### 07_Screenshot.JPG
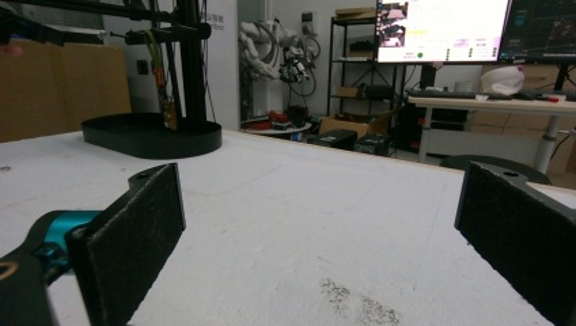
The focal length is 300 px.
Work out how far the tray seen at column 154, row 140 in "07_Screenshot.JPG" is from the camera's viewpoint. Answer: 42.1 cm
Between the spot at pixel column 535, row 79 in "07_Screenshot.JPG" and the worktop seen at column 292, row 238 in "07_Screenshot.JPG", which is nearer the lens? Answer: The worktop seen at column 292, row 238 in "07_Screenshot.JPG"
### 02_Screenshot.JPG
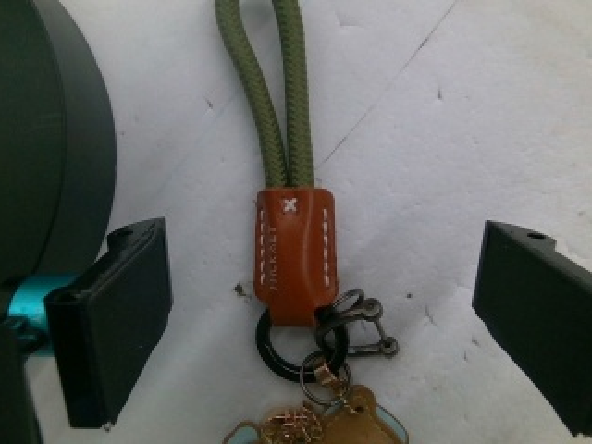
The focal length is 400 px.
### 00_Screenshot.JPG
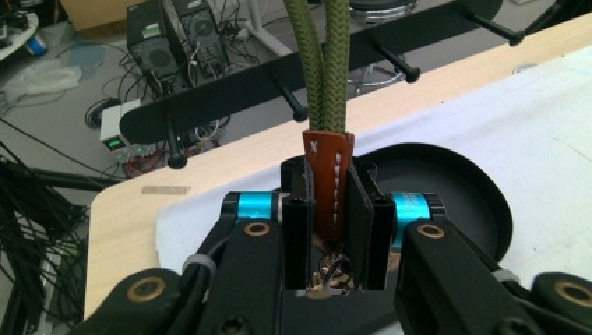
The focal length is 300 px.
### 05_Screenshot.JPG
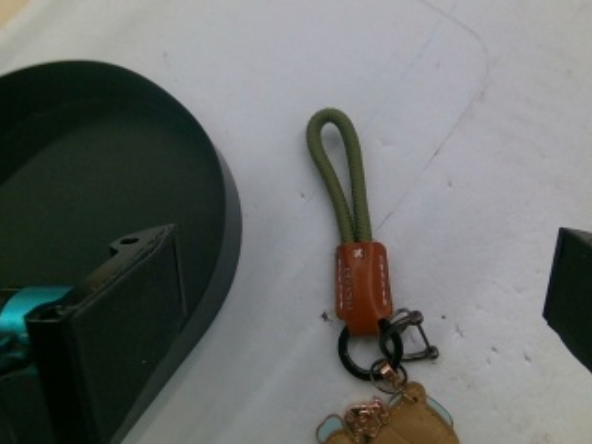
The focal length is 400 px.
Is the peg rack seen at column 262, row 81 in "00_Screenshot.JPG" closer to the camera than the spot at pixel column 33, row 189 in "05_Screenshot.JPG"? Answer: Yes
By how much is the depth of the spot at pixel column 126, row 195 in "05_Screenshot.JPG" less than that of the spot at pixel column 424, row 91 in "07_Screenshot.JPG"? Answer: 121.8 cm
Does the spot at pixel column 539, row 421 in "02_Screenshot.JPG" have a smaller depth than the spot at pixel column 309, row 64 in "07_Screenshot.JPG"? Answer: Yes
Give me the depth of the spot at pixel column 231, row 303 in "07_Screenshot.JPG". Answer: 17.2 cm
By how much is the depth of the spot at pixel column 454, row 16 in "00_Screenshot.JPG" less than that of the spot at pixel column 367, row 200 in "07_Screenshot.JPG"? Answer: 11.3 cm
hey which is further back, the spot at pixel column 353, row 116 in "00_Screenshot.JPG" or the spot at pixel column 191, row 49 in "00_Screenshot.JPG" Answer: The spot at pixel column 191, row 49 in "00_Screenshot.JPG"
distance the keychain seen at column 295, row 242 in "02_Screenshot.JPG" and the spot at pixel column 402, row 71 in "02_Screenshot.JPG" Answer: 6.3 cm
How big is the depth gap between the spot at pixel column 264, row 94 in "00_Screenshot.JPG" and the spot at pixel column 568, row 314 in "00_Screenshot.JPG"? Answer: 13.1 cm
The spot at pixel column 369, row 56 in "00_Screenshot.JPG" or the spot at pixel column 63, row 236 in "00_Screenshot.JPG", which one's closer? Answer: The spot at pixel column 369, row 56 in "00_Screenshot.JPG"
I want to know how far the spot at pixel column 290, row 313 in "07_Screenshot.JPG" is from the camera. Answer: 16.5 cm
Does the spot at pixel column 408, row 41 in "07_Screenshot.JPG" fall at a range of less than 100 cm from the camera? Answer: No
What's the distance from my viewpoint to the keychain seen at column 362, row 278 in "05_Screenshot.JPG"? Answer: 16.9 cm
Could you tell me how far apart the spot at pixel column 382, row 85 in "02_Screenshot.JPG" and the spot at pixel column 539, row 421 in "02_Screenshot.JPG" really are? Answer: 11.6 cm
